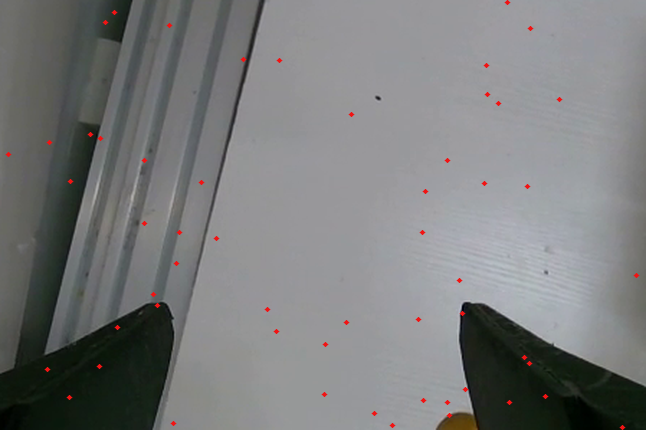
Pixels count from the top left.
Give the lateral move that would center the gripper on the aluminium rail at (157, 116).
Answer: From here, 5 inches left.
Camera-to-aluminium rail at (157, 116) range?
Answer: 17 inches from the camera.
